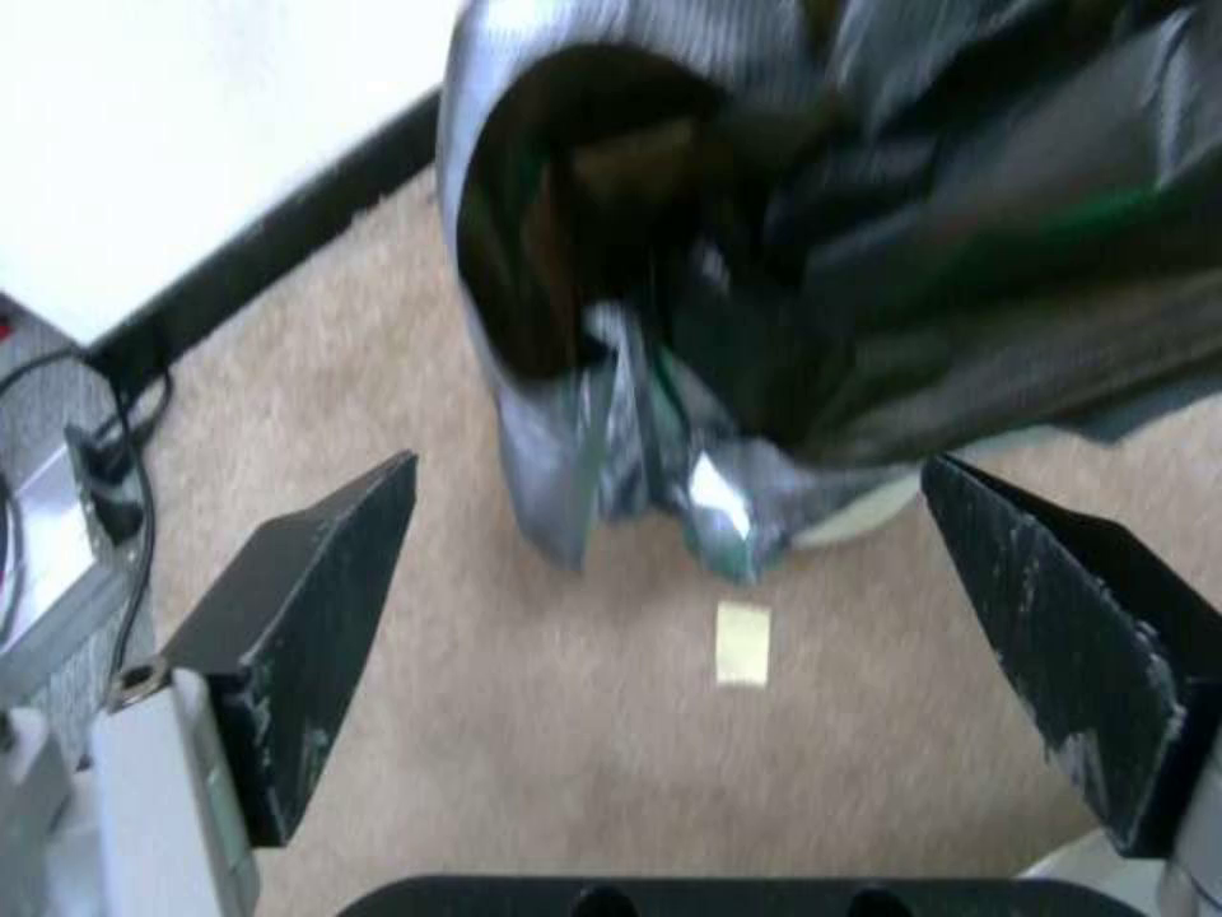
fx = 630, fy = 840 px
Query: What's the depth of the yellow note at pixel (744, 643) in this frame? Roughly is fine. Use a full sentence.
Result: In camera coordinates, the yellow note at pixel (744, 643) has a depth of 43 cm.
Query: How wide is the yellow note at pixel (744, 643) where the fingers would close on it? Roughly is fine. Use a full sentence.
Result: To grasp the yellow note at pixel (744, 643), the gripper must open about 4 cm.
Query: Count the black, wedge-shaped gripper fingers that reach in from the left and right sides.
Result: There are two black gripper fingers.
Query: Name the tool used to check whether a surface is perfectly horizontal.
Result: A spirit level
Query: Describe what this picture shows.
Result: A blurry view past two dark gripper fingers shows a crumpled, shiny silver and dark bag-like object above a tan carpet, with a small pale yellow piece of paper, a white surface with a black edge and some black cable nearby.
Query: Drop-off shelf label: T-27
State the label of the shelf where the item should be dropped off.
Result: The drop-off shelf label is T-27.
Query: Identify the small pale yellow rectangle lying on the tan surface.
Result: It looks like a small paper note.
